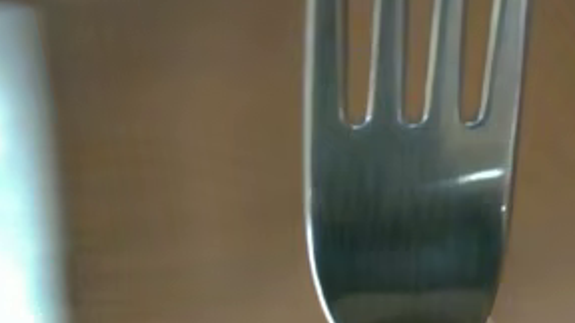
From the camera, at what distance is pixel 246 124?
318mm

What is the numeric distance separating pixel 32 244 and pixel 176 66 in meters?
0.113

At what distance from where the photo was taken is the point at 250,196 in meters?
0.313

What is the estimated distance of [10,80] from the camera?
1.126 ft

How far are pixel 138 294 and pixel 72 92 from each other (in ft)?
0.345

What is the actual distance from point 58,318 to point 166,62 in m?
0.135

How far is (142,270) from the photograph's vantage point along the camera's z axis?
32.6 centimetres

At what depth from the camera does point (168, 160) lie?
12.91 inches

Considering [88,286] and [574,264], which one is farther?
[88,286]

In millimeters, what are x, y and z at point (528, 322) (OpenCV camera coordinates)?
(104, 70, 265)

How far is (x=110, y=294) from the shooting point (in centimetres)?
33.0

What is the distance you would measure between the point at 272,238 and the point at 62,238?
0.352ft

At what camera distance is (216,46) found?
1.073 ft

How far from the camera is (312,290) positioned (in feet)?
0.972

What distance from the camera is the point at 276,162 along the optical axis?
0.311 meters

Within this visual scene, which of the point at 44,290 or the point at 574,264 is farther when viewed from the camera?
the point at 44,290

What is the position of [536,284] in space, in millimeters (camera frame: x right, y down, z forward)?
(108, 53, 266)

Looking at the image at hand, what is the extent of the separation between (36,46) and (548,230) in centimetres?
26.5

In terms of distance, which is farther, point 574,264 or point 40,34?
point 40,34

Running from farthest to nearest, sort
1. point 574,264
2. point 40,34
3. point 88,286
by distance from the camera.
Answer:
point 40,34, point 88,286, point 574,264

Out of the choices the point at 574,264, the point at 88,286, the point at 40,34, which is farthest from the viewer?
the point at 40,34

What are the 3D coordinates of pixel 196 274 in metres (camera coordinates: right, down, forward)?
(-0.042, 0.054, 0.317)

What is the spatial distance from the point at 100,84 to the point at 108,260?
8.6 cm
